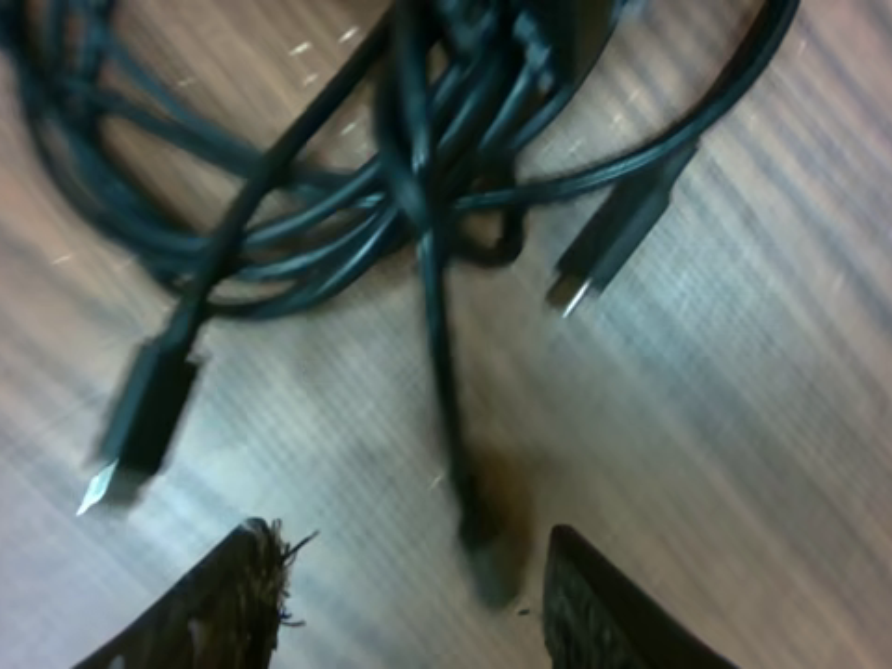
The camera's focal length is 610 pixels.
- finger-to-black USB plug at x=604, y=244 gap (inches): 3
